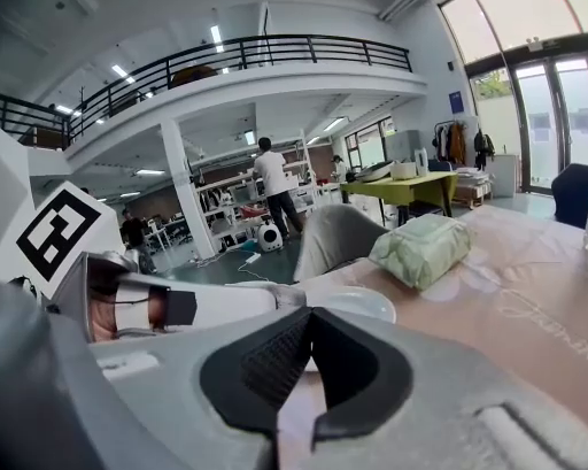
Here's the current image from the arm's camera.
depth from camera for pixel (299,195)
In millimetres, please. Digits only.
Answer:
2809
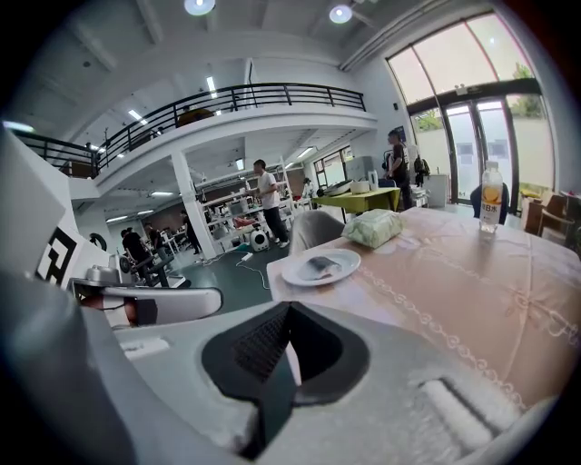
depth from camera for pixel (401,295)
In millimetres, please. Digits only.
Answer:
171
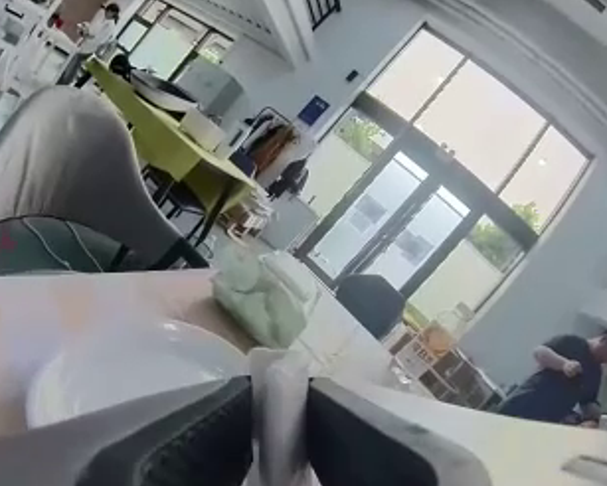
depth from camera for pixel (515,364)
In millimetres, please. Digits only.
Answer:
3758
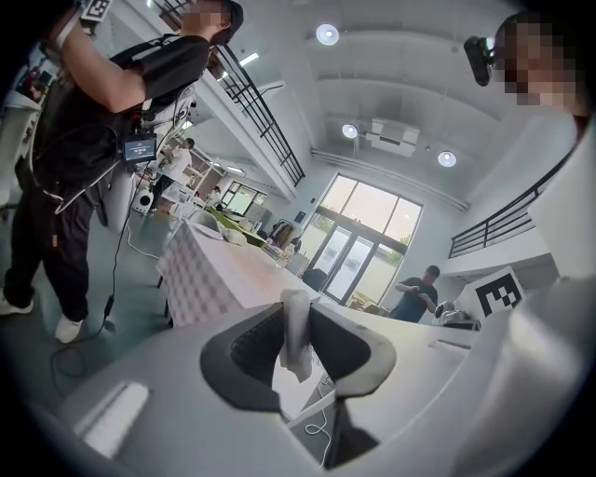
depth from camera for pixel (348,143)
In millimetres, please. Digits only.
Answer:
4899
